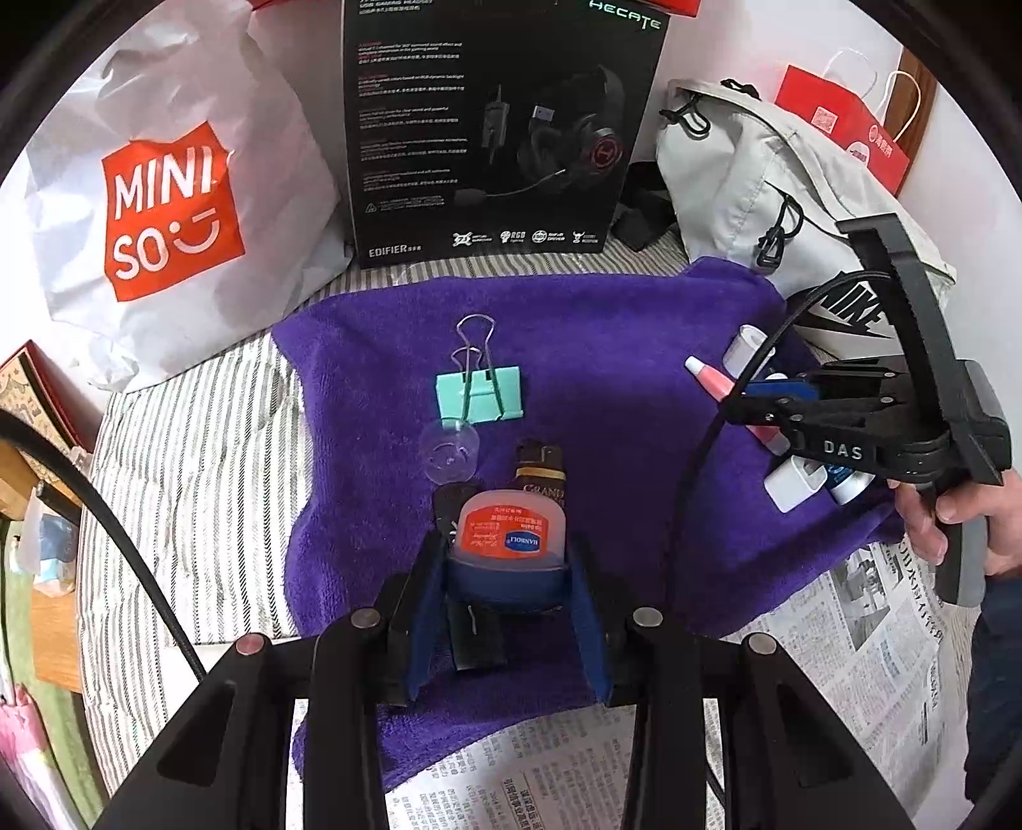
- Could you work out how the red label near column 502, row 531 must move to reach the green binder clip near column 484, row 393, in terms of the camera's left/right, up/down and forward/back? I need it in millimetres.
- Left: 9 mm, then up: 49 mm, then forward: 82 mm.
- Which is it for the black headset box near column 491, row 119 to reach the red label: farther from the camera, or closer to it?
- Closer.
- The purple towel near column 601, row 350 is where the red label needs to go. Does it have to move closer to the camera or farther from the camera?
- Farther.
